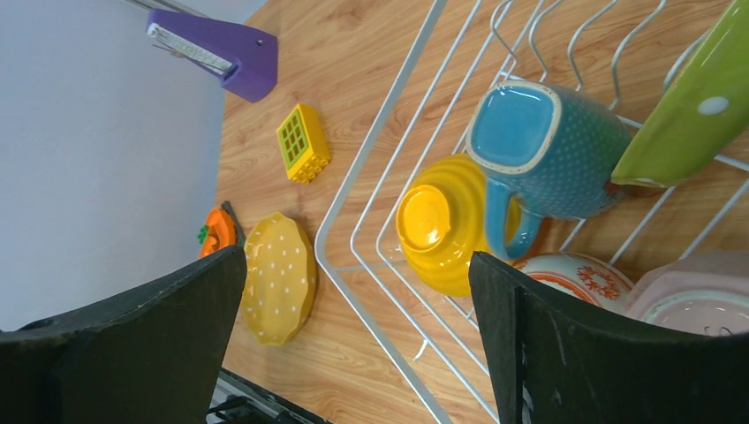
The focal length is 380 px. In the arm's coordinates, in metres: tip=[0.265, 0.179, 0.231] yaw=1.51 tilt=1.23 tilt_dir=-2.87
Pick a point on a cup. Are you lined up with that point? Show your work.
Cup: at (549, 139)
Where the gripper would land if lowered vertically: (555, 274)
Offset right in the picture ≈ 0.049 m
Offset up in the picture ≈ 0.059 m
Picture right, in the arm's axes = (cos(yaw), sin(yaw)) = (cos(1.51), sin(1.51)) = (0.061, 0.998)
Picture up, in the arm's axes = (-sin(yaw), cos(yaw)) = (-0.998, 0.061)
Move = offset right × picture right + offset up × picture up = 0.049 × (0.061, 0.998) + 0.059 × (-0.998, 0.061) = (-0.056, 0.053) m
New position = tip + move = (0.265, 0.179) + (-0.056, 0.053) = (0.209, 0.232) m
Length of the move = √((-0.056)² + 0.053²) = 0.077 m
Lined up (within 0.02 m)? 0.077 ≥ 0.02, so no
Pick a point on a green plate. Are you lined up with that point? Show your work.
Green plate: at (698, 119)
Where the gripper would land if lowered vertically: (555, 274)
Offset right in the picture ≈ 0.106 m
Offset up in the picture ≈ 0.040 m
Picture right, in the arm's axes = (cos(yaw), sin(yaw)) = (cos(1.51), sin(1.51)) = (0.061, 0.998)
Picture up, in the arm's axes = (-sin(yaw), cos(yaw)) = (-0.998, 0.061)
Move = offset right × picture right + offset up × picture up = 0.106 × (0.061, 0.998) + 0.040 × (-0.998, 0.061) = (-0.033, 0.108) m
New position = tip + move = (0.265, 0.179) + (-0.033, 0.108) = (0.232, 0.287) m
Length of the move = √((-0.033)² + 0.108²) = 0.113 m
Lined up (within 0.02 m)? 0.113 ≥ 0.02, so no
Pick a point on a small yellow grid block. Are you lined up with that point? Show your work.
Small yellow grid block: at (305, 152)
Where the gripper would land if lowered vertically: (555, 274)
Offset right in the picture ≈ -0.299 m
Offset up in the picture ≈ 0.177 m
Picture right, in the arm's axes = (cos(yaw), sin(yaw)) = (cos(1.51), sin(1.51)) = (0.061, 0.998)
Picture up, in the arm's axes = (-sin(yaw), cos(yaw)) = (-0.998, 0.061)
Move = offset right × picture right + offset up × picture up = -0.299 × (0.061, 0.998) + 0.177 × (-0.998, 0.061) = (-0.195, -0.288) m
New position = tip + move = (0.265, 0.179) + (-0.195, -0.288) = (0.070, -0.109) m
Length of the move = √((-0.195)² + (-0.288)²) = 0.348 m
Lined up (within 0.02 m)? 0.348 ≥ 0.02, so no
